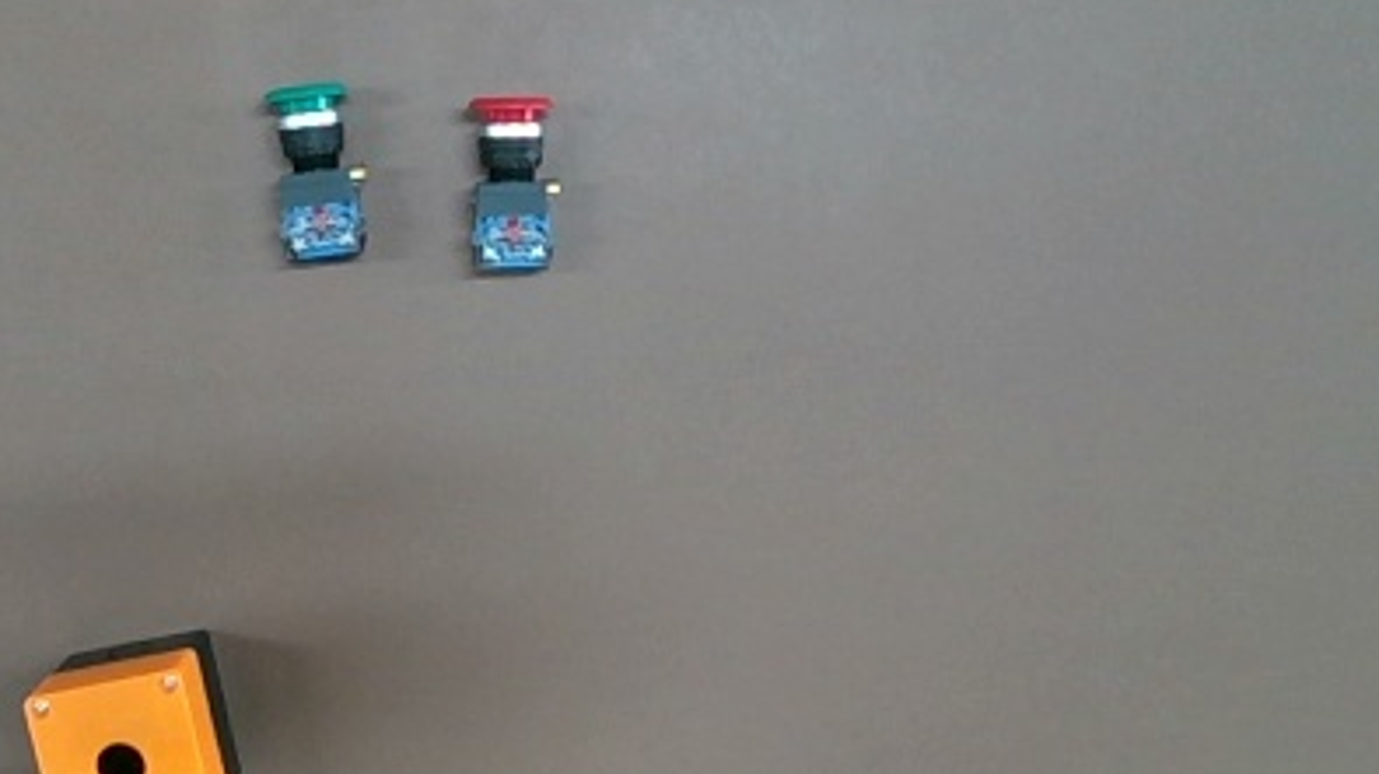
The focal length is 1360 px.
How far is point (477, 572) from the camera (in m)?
0.657
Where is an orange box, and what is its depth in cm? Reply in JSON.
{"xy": [127, 726], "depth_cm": 60.1}
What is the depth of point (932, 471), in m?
0.653
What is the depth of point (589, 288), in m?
0.642
